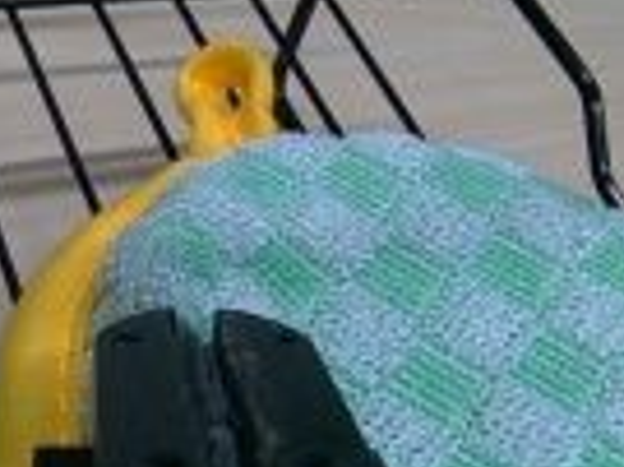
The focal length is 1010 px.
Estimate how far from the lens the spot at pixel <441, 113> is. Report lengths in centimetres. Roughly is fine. Approximately 27 centimetres.
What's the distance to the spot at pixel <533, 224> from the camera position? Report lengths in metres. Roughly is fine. Approximately 0.17 metres.
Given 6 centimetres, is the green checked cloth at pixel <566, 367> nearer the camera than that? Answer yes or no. No.
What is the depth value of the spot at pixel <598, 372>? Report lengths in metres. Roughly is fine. Approximately 0.15 metres.
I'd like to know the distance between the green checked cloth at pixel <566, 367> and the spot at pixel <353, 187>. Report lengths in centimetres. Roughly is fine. Approximately 4 centimetres.
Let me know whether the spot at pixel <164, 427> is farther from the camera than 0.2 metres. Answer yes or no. No.
